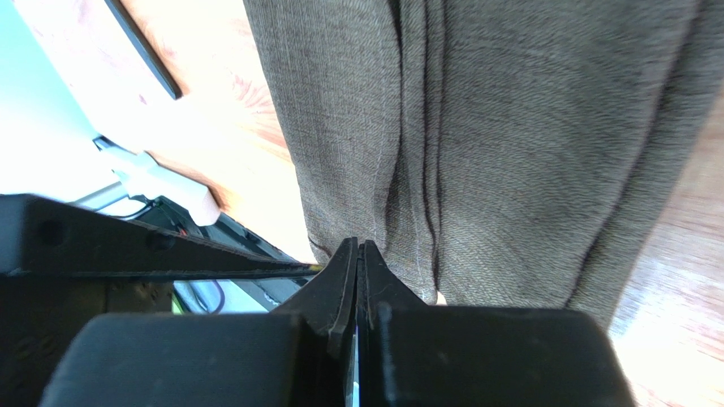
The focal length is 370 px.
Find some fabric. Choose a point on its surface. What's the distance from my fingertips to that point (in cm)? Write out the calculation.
Where the fingertips would meet: pixel (355, 244), depth ≈ 14.9 cm
Fabric: pixel (491, 119), depth ≈ 12.4 cm
Ahead = object depth - fingertip depth = 12.4 - 14.9 = -2.5 cm
Right of the fingertips ≈ 4.6 cm
Down from the fingertips ≈ -4.5 cm
Total distance = √(ahead² + right² + down²) = √((-2.5)² + 4.6² + (-4.5)²) = 6.9 cm
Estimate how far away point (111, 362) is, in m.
0.03
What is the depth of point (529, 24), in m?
0.10
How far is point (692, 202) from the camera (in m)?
0.10
